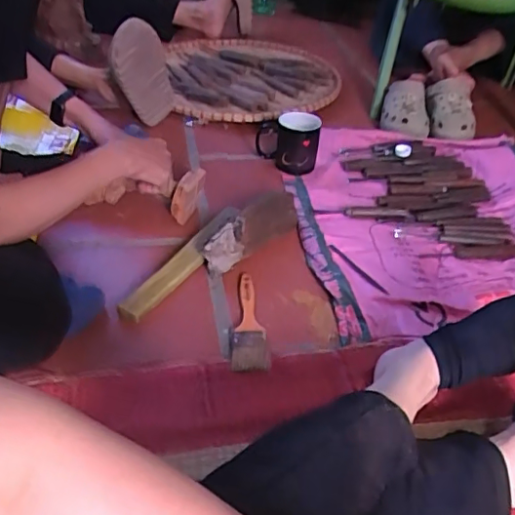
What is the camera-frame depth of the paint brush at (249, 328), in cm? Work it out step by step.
Opposite edges: (248, 274), (248, 370)
Real span parallel to the image plane ≈ 12.9 cm
Span in the image = 370 − 274 = 96 px
Focal length ≈ 550 px
Depth = focal length × real span / span in the image = 550 × 12.9 / 96 = 73.9 cm
